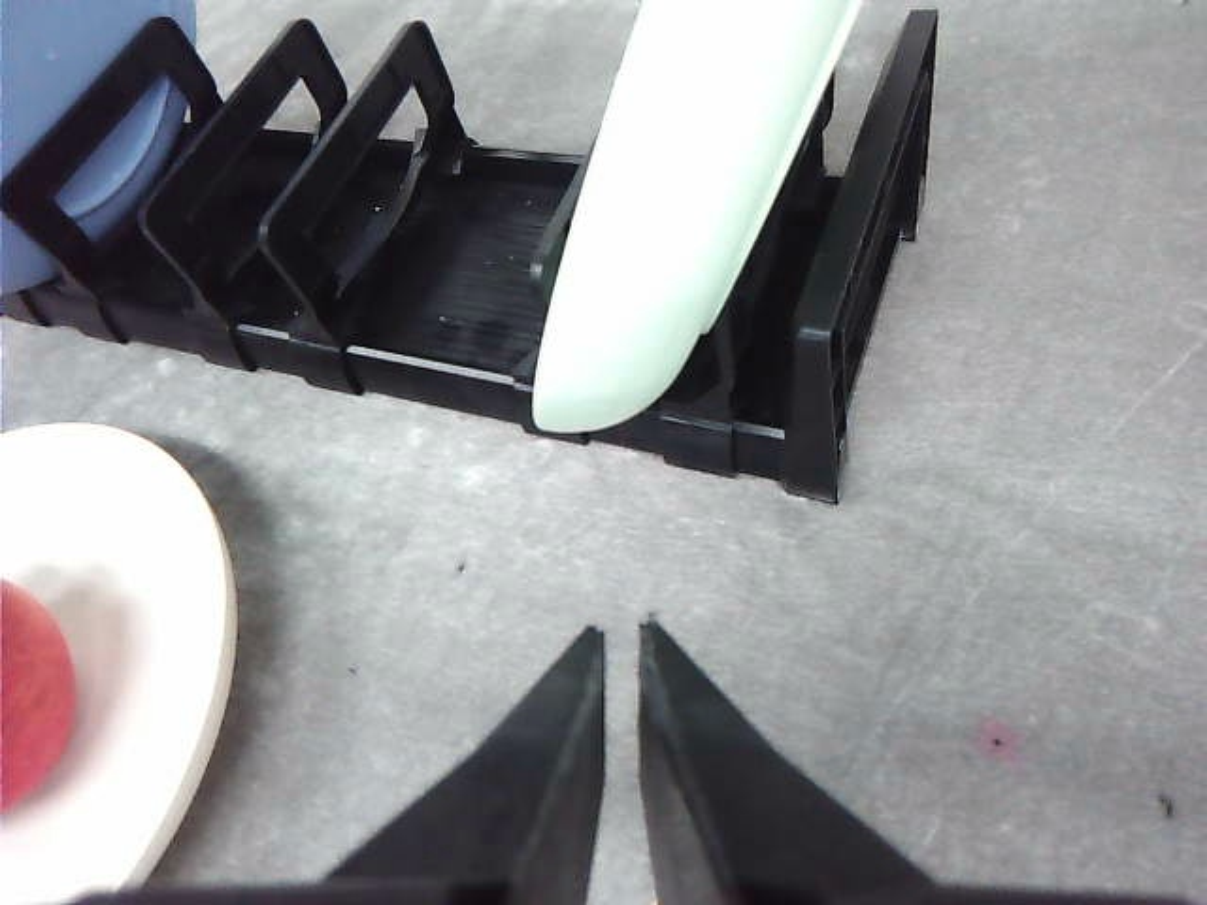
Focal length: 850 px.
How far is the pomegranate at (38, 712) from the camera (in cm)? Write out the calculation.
True size ≈ 5.4 cm
Opposite edges: (38, 602), (38, 787)
Size in pixels = 787 − 602 = 185 px
Distance from the camera = focal length × true size ÷ size in pixels = 850 × 5.4 ÷ 185 = 24.8 cm
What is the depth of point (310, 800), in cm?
24.3
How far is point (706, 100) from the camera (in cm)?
13.1
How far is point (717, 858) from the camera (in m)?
0.07
